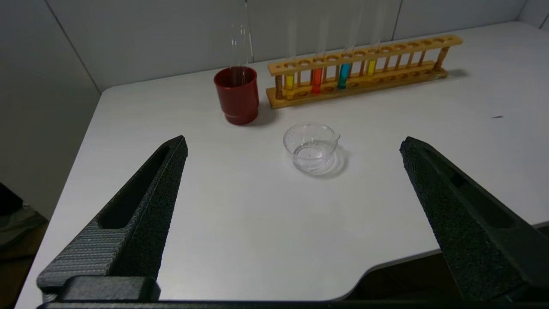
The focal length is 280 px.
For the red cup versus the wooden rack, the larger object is the wooden rack.
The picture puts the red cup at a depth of 50.9 centimeters.
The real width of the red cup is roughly 7.3 centimeters.
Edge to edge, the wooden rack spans 8.8 centimeters.
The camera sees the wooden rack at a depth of 59.5 centimeters.
